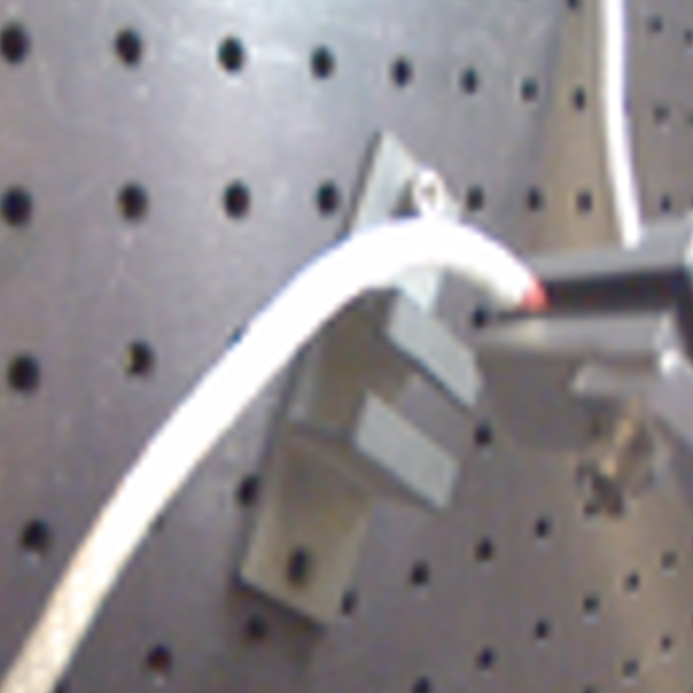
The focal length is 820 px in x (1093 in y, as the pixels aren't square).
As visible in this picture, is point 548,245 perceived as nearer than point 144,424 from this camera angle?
No

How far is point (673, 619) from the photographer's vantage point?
287mm

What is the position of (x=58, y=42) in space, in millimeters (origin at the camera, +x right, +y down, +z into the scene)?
(-56, -45, 149)

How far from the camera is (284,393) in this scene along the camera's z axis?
0.182 m

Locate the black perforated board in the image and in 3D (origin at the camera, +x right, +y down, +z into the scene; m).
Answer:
(73, 120), at (-0.053, -0.033, 0.152)

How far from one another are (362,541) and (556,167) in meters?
0.104

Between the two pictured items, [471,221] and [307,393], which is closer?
[307,393]

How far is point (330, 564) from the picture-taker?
0.187m

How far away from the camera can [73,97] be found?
15.1 centimetres

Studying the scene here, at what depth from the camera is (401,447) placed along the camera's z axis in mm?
167

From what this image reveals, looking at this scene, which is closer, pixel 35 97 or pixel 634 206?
pixel 35 97

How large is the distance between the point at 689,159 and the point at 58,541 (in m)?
0.241

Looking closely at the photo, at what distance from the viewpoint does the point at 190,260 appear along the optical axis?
0.551ft

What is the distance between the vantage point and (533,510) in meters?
0.234

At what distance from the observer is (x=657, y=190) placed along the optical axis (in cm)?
27.1

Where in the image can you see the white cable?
[198,416]

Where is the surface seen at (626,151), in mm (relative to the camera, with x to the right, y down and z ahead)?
(93, -49, 260)

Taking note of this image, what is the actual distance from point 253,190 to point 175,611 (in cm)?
7.0

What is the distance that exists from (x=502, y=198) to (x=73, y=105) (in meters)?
0.120
